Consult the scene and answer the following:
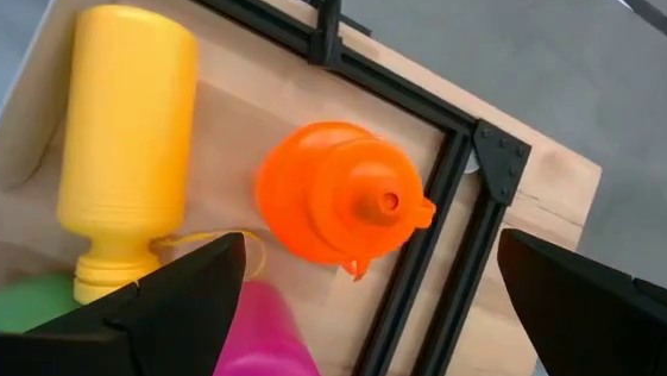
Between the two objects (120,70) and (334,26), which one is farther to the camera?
(334,26)

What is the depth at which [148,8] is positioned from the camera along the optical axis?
290 millimetres

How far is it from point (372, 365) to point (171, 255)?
0.605 feet

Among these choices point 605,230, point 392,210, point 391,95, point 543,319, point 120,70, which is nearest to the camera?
point 543,319

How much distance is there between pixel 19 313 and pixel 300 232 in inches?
6.75

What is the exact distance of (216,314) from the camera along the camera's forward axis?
9.0 centimetres

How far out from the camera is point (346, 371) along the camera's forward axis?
0.332 metres

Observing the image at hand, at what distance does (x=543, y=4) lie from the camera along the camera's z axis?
4.553 ft

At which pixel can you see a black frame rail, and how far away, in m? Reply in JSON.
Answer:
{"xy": [408, 267], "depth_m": 0.327}

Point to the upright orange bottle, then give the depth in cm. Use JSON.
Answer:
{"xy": [346, 207], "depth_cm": 13.7}

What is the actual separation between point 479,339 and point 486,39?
1.229 metres

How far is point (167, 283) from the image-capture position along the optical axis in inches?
2.95

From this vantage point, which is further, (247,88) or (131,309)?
(247,88)

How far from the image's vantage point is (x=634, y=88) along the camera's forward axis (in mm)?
1498

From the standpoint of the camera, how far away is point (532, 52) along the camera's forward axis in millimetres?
1373

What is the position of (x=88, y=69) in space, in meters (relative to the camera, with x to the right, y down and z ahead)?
(-0.142, -0.069, 0.227)

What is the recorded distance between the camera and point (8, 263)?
271 millimetres

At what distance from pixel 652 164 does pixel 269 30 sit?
1816 millimetres

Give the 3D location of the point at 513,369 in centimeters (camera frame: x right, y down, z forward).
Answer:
(17.8, 17.9, 37.6)
